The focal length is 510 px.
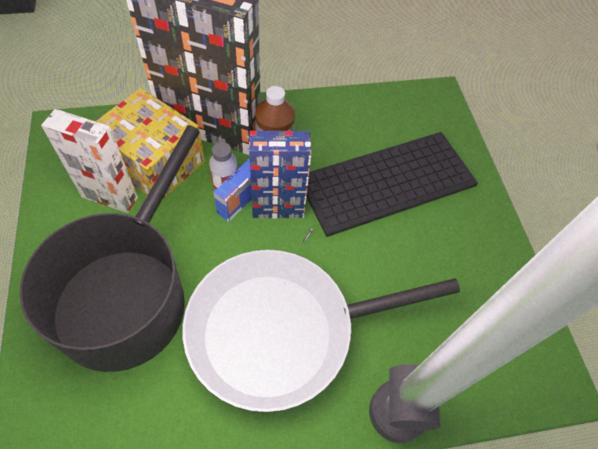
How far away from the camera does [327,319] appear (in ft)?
2.556

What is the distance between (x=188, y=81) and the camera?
2.724 feet

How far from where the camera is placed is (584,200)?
5.576 feet

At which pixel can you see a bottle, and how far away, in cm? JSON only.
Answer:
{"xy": [222, 164], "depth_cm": 81.7}

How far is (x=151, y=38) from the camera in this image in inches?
30.71

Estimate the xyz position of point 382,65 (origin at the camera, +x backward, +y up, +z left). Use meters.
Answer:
(-1.988, 0.623, -0.325)

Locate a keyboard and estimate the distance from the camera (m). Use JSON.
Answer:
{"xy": [385, 182], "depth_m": 0.907}

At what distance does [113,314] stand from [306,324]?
293 millimetres

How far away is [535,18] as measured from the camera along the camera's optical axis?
86.14 inches

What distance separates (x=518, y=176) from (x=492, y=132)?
20.4 cm

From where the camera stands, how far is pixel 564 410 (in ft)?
2.401

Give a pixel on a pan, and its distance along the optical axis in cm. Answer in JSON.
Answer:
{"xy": [277, 327], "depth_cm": 76.9}

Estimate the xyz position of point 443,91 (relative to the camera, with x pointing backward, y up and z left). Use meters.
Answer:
(-1.053, 0.276, -0.300)

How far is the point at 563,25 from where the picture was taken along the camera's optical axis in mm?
2173

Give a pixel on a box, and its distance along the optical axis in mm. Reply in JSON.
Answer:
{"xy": [91, 159], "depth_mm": 751}

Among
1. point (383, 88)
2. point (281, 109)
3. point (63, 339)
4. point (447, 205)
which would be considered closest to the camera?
point (63, 339)

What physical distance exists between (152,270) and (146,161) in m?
0.173

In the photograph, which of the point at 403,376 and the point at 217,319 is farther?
the point at 217,319

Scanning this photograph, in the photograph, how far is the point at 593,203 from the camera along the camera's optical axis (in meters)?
0.276

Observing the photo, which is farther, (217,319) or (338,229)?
(338,229)

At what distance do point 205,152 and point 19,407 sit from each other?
50.1cm
